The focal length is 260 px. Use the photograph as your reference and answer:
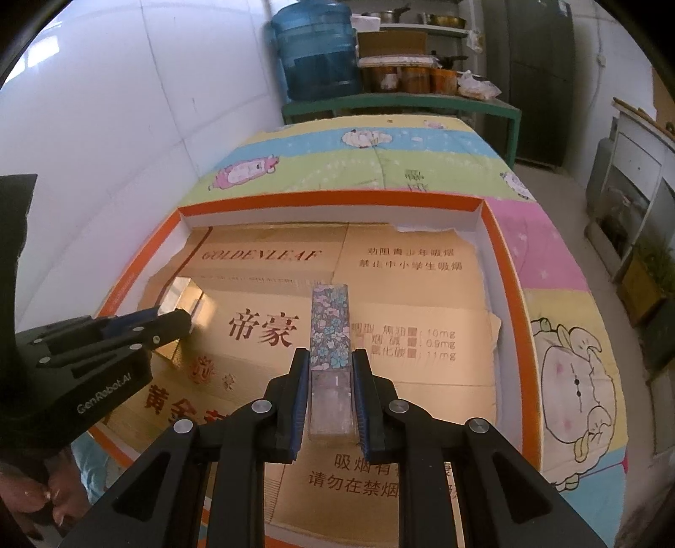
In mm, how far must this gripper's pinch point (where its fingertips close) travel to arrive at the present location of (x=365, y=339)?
23

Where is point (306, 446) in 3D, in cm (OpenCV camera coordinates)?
(-1.3, 7.8, 11.2)

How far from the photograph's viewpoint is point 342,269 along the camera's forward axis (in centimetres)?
18.3

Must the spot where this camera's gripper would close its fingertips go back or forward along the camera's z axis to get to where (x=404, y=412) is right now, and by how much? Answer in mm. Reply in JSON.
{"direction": "back", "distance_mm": 57}

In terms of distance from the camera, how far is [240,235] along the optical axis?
233mm

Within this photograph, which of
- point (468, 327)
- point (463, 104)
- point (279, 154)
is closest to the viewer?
point (468, 327)

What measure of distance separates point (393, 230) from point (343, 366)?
0.428ft

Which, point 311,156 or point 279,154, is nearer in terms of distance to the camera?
point 311,156

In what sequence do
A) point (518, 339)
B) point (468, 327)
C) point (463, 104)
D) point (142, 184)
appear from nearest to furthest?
point (518, 339), point (468, 327), point (142, 184), point (463, 104)

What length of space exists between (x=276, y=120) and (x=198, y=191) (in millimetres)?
514

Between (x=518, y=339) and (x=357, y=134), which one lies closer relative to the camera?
(x=518, y=339)

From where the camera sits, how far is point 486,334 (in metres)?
0.132

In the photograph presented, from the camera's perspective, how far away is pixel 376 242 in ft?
0.646

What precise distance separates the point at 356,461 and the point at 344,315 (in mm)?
74

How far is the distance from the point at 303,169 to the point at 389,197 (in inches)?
6.82

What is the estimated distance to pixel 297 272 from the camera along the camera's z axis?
0.187m

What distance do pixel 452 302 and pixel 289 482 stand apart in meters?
0.139

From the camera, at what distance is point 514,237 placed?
187 millimetres

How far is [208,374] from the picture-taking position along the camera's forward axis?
0.143 metres

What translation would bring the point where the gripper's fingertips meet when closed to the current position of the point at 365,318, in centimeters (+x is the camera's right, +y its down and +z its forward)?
(1.8, -1.9, 2.2)

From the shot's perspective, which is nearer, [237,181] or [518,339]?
[518,339]

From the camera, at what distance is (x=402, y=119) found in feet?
1.476

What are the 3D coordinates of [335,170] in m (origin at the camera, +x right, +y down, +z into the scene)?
(0.004, -0.146, 0.300)

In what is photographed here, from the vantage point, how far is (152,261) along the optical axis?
214 mm

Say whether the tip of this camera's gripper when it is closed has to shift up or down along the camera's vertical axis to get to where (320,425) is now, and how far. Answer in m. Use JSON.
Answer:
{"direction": "down", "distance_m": 0.020}

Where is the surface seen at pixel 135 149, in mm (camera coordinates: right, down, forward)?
(-282, -199, 251)

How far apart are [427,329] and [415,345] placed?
1.2 centimetres
